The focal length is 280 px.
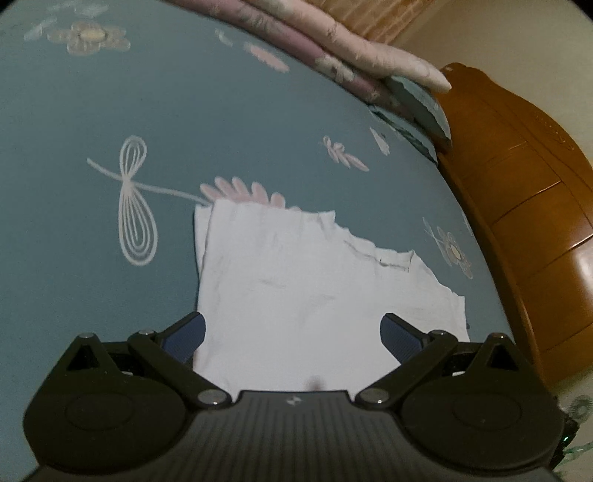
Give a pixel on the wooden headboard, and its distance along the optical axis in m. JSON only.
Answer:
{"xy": [526, 208], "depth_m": 0.741}

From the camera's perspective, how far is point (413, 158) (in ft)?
2.941

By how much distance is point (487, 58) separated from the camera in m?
1.111

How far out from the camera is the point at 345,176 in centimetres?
45.0

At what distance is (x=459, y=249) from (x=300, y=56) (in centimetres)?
81.1

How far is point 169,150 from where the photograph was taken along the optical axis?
0.248 meters

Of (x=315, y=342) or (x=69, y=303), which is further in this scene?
(x=315, y=342)

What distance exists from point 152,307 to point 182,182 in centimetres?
12.4

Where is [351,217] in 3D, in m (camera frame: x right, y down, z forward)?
(0.082, -0.048, 0.386)

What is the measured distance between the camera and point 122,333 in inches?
5.69

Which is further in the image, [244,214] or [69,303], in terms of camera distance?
[244,214]

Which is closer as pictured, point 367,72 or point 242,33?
point 242,33

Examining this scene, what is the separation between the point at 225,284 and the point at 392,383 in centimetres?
16.4

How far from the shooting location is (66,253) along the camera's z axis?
14.2cm

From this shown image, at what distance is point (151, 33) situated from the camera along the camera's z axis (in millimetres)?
366

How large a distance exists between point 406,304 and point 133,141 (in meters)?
0.375

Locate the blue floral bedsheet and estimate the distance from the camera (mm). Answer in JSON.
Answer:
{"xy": [111, 93], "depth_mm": 236}

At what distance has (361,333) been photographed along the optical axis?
10.57 inches

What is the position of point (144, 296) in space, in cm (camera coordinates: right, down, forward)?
(-10.1, 3.1, 16.7)

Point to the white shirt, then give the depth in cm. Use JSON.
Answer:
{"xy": [308, 289], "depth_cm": 26.0}
